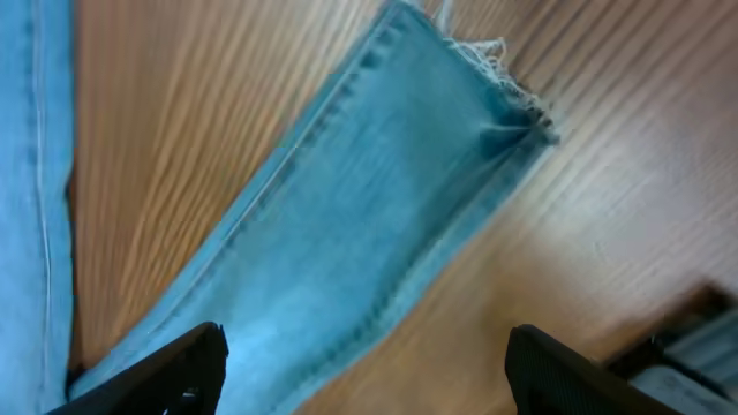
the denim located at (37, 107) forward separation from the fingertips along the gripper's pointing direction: 0.193 m
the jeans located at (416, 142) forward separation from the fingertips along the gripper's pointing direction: 0.150 m
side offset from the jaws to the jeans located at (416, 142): Right: 0.030 m
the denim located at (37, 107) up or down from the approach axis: Up
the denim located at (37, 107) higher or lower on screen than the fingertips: Higher
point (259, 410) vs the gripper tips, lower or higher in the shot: Lower
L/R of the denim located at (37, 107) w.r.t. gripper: Left
